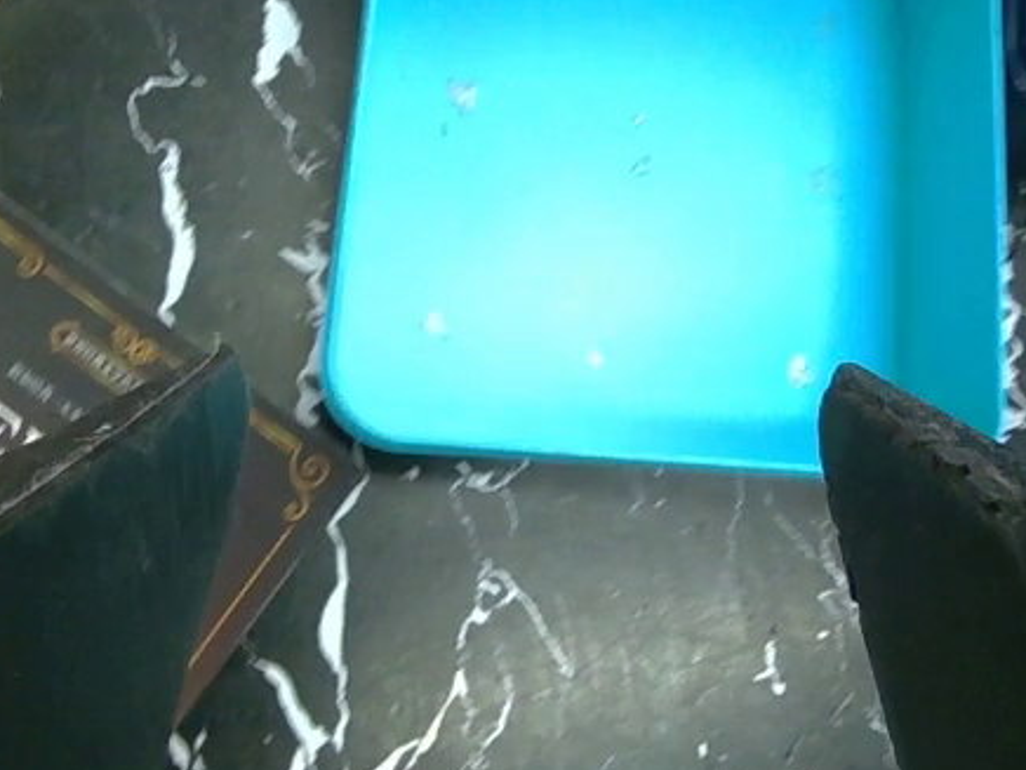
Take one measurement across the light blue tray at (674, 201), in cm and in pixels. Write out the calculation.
Real size ≈ 19.1 cm
Opposite edges: (355, 107), (999, 142)
Size in pixels = √((999 − 355)² + (142 − 107)²) = 645 px
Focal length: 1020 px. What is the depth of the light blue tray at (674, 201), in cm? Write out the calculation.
Depth = focal length × real size / size in pixels = 1020 × 19.1 / 645 = 30.2 cm
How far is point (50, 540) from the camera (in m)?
0.09
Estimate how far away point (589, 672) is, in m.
0.30
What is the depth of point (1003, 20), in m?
0.30
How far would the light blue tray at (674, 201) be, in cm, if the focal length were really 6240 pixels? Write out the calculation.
Depth = focal length × real size / size in pixels = 6240 × 19.1 / 645 = 184.8 cm
